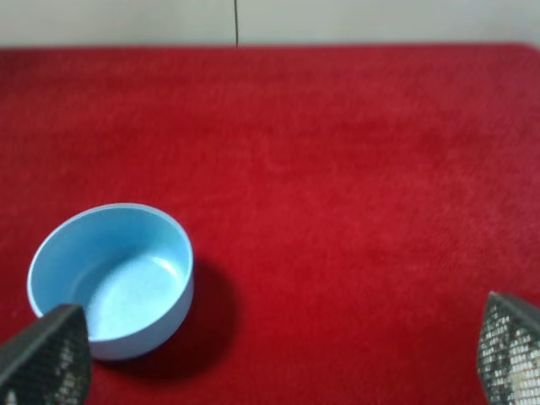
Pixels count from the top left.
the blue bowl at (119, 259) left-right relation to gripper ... left
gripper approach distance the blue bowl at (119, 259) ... 11.1 inches
